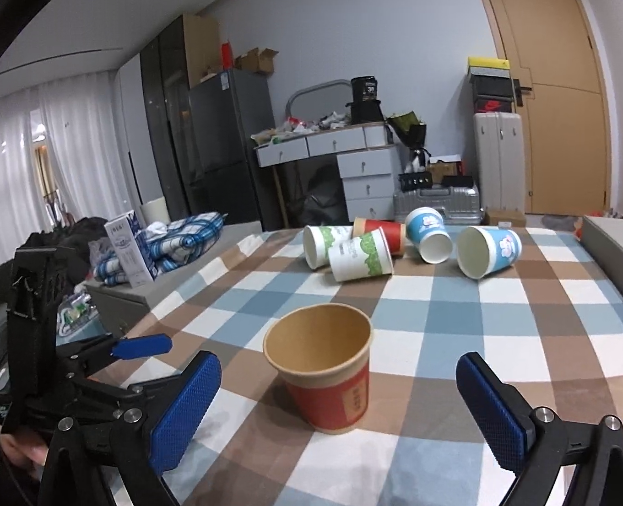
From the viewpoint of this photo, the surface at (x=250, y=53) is 194 centimetres away.
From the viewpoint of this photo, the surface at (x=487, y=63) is 114 centimetres away.
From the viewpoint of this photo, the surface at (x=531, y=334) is 22 centimetres away.
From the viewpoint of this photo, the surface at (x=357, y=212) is 185 centimetres away.
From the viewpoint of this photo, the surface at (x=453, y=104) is 164 centimetres away.
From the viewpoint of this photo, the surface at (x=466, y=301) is 30 centimetres away.
